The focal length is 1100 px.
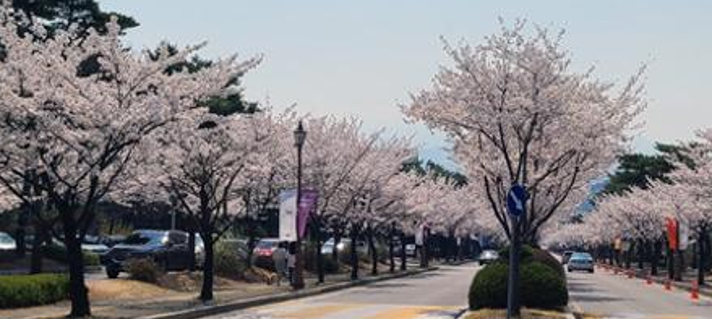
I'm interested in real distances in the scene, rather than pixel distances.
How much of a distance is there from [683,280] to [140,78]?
4340 cm

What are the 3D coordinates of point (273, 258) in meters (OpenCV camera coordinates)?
(-3.47, 4.23, 48.12)

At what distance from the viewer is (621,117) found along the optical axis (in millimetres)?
26512

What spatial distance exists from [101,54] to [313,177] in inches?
1011

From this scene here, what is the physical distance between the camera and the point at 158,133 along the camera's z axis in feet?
71.5

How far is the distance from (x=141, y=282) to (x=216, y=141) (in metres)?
6.08

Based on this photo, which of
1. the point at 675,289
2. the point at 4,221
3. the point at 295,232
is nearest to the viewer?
the point at 295,232

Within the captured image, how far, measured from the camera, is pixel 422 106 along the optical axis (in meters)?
26.1

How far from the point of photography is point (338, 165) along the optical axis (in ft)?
162

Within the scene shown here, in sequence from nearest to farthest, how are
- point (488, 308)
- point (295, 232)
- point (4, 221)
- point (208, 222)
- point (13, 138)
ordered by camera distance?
point (13, 138) < point (488, 308) < point (208, 222) < point (295, 232) < point (4, 221)

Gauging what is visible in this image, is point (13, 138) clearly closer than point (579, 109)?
Yes

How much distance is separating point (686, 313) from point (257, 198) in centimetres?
2265

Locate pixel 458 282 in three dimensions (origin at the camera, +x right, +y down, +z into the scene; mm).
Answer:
(4551, 5486, 49003)

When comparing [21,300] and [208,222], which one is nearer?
[21,300]

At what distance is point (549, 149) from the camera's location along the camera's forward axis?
27.0m

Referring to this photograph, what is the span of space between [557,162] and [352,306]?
21.5 feet

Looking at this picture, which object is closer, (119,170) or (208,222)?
(119,170)

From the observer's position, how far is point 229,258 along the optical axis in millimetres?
43495

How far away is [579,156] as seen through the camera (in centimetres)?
2756

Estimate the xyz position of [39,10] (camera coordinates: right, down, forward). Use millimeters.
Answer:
(-14687, -7017, 54142)

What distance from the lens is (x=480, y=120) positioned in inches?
978

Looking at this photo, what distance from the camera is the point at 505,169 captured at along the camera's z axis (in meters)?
29.3

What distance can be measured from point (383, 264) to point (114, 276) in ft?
126
